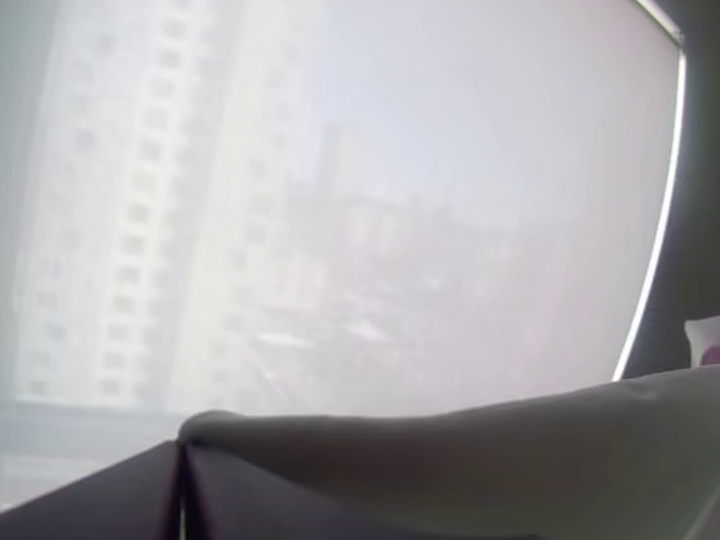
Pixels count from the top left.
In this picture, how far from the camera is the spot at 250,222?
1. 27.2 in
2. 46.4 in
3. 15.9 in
1
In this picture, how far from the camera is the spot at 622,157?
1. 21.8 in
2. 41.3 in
2
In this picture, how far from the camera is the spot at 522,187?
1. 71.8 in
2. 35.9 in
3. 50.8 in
2
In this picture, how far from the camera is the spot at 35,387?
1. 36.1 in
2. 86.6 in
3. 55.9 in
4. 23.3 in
4
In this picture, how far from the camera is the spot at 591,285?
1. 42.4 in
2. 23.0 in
1
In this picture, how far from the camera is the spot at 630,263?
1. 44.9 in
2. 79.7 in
1
